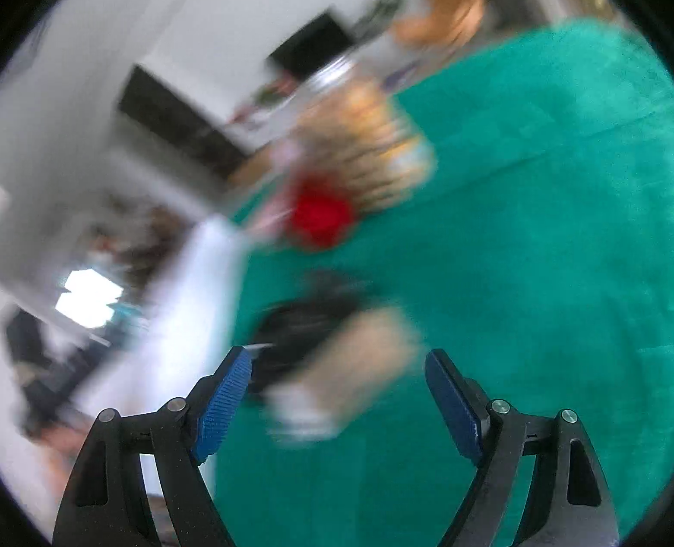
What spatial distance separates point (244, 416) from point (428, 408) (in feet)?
0.725

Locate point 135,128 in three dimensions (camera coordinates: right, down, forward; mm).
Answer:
(-2675, -1957, 2397)

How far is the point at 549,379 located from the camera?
4.08 inches

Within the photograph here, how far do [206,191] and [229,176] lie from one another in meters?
0.538

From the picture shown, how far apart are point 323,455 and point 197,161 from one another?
3.733 metres

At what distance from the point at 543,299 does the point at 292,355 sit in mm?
202

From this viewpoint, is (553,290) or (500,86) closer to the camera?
(553,290)

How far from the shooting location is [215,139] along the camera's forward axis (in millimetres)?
2740

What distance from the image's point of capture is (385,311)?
8.22 inches

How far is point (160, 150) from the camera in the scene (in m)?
2.761

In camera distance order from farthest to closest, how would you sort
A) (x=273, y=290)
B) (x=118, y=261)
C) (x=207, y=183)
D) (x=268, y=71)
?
1. (x=118, y=261)
2. (x=207, y=183)
3. (x=268, y=71)
4. (x=273, y=290)

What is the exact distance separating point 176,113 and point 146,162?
1.036 metres

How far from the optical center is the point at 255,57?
197.4 cm

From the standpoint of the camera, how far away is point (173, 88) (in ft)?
6.851

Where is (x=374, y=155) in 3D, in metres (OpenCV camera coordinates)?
(0.034, -0.107, 0.224)

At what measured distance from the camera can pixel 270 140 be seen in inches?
107.20

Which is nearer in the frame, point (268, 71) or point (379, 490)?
point (379, 490)

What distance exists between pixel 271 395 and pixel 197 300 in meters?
0.248

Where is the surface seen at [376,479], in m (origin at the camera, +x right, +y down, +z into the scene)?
(0.027, 0.141, 0.142)

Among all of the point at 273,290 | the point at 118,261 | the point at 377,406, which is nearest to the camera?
the point at 377,406

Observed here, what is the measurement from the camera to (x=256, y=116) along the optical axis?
2.527 m

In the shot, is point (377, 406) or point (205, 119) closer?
point (377, 406)

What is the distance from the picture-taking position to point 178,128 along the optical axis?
99.62 inches
